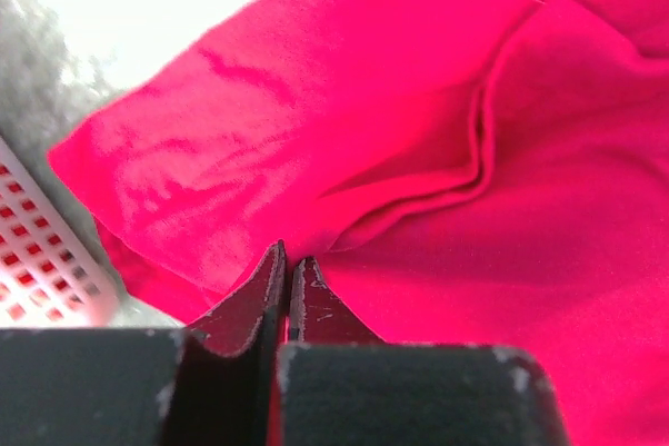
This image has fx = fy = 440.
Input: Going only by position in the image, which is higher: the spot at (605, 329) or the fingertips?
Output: the fingertips
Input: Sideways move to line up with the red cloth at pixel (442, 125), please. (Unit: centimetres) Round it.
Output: right 5cm
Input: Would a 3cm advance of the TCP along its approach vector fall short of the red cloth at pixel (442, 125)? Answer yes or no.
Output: yes
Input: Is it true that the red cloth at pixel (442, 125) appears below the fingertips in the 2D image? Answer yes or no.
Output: no
